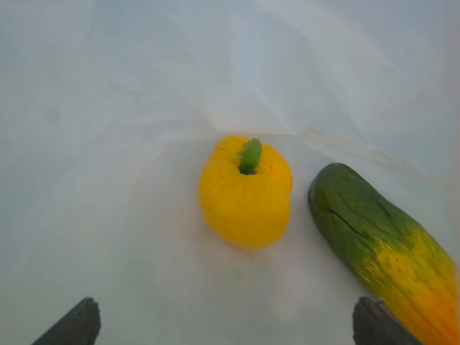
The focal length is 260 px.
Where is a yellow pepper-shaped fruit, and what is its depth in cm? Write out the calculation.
Location: (247, 180)
Endpoints: (198, 189), (289, 195)
Size in the image = √((289 − 198)² + (195 − 189)²) = 91 px
Real size ≈ 5.8 cm
Distance from the camera = focal length × real size / size in the image = 260 × 5.8 / 91 = 16.6 cm
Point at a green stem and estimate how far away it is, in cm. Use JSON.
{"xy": [249, 155], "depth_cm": 17.2}
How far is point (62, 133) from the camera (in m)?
0.24
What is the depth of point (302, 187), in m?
0.22
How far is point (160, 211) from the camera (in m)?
0.20
